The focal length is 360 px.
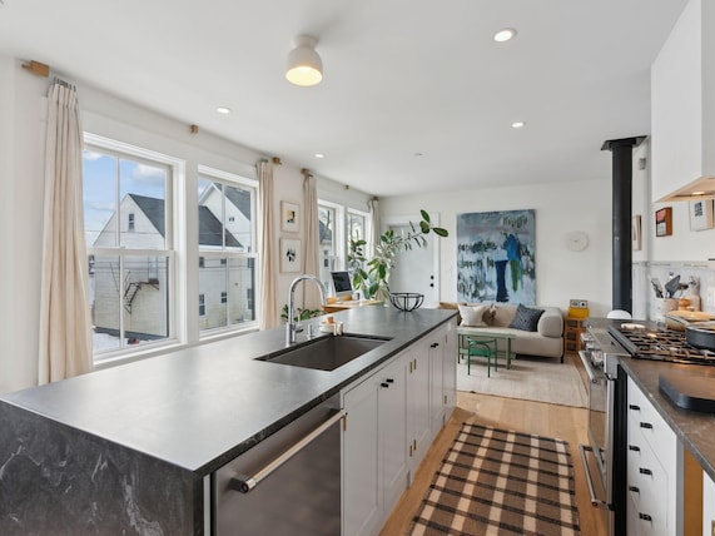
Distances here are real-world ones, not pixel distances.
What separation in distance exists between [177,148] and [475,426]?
11.2 ft

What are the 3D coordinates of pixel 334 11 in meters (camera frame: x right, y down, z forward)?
(-0.11, -1.26, 1.76)

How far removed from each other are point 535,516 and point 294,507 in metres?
1.44

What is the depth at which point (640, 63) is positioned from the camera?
2.17 meters

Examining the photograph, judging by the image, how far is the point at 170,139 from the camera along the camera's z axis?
3.07 meters

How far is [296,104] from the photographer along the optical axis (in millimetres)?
2797

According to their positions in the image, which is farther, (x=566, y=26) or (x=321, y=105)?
(x=321, y=105)

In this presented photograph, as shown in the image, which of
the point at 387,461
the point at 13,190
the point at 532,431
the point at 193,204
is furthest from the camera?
the point at 193,204

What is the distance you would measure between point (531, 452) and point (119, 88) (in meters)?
3.83

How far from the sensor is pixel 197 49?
2066mm

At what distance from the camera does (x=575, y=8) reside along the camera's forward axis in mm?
1710

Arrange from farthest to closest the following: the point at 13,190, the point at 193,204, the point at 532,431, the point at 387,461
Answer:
the point at 193,204 → the point at 532,431 → the point at 13,190 → the point at 387,461

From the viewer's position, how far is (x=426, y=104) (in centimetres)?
281

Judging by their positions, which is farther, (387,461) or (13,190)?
(13,190)

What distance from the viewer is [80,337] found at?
93.1 inches

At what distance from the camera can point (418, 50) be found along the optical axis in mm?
2074

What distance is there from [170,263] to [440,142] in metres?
2.91

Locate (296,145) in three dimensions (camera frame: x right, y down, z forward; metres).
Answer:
(-0.65, -1.30, 3.79)

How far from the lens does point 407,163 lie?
15.0 feet

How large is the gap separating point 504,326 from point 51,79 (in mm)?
5543

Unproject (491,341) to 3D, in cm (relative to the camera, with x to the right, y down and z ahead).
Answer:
(178, 97, 471)

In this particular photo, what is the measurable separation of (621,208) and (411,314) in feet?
7.75
